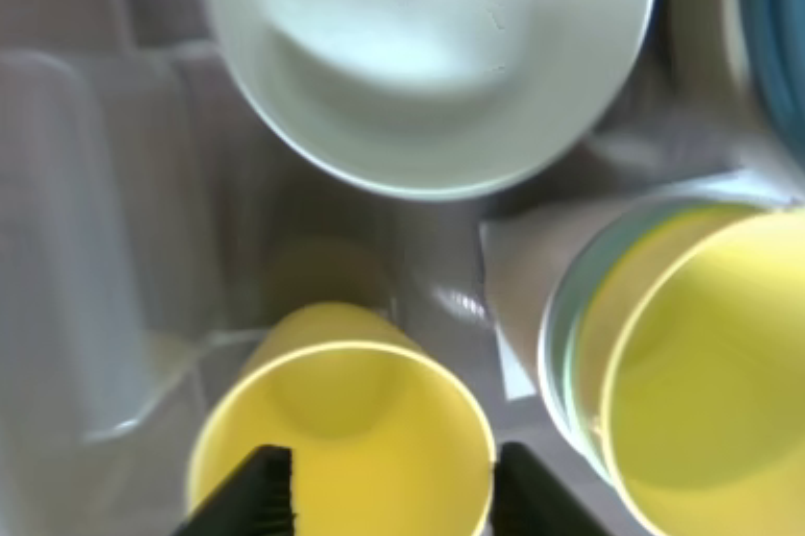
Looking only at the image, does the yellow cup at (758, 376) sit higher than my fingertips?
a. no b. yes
b
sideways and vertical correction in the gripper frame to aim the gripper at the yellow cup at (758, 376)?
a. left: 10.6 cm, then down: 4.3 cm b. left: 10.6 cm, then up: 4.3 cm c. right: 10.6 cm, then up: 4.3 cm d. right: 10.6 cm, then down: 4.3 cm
d
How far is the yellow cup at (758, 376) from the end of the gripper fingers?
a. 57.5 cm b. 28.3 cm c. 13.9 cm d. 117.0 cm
c
